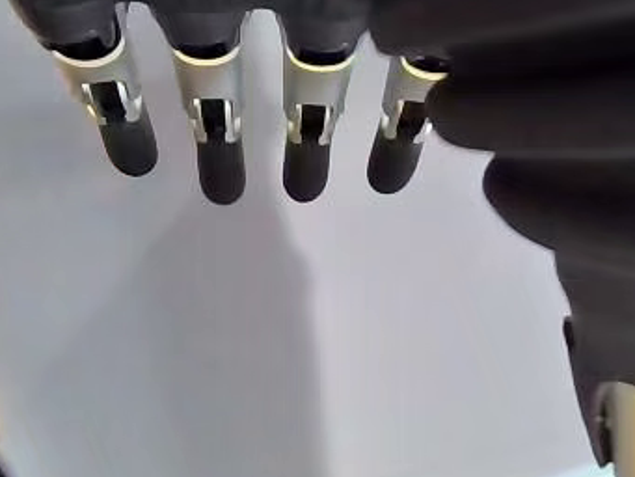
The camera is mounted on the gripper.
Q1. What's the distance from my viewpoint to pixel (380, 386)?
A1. Approximately 27.7in.

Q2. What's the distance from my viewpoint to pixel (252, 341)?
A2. Approximately 27.1in.

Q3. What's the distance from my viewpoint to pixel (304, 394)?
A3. Approximately 27.2in.

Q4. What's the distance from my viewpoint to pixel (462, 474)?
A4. Approximately 27.9in.

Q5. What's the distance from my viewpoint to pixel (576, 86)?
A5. Approximately 3.1in.

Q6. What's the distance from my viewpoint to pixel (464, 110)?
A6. Approximately 3.8in.

